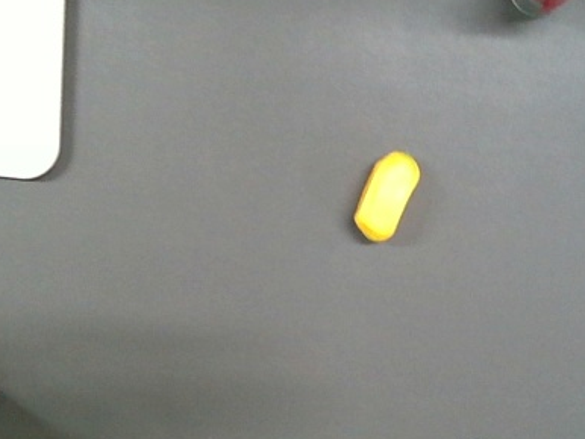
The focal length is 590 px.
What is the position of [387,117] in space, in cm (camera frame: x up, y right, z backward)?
(9.5, 8.9, -55.2)

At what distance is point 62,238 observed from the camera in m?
0.575

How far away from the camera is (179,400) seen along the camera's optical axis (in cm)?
58.5

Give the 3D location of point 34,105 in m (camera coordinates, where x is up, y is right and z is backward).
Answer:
(0.107, -0.243, -0.564)

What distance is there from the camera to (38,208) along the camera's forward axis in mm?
574

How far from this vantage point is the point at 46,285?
1.902ft

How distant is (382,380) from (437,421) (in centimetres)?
7.1

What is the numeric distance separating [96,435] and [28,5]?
42.2 cm

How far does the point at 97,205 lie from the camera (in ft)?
1.872

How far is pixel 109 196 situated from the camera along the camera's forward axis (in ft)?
1.868

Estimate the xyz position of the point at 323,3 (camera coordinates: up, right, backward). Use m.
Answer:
(0.197, 0.029, -0.546)

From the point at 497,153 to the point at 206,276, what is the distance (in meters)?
0.303

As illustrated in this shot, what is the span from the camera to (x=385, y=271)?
56.5cm

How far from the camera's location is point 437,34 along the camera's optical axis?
54.3 cm

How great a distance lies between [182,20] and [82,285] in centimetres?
27.1

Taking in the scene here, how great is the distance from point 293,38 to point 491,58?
7.28 inches

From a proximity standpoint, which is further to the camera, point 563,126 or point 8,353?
point 8,353

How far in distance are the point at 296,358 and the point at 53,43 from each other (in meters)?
0.377

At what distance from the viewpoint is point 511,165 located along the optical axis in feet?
1.808
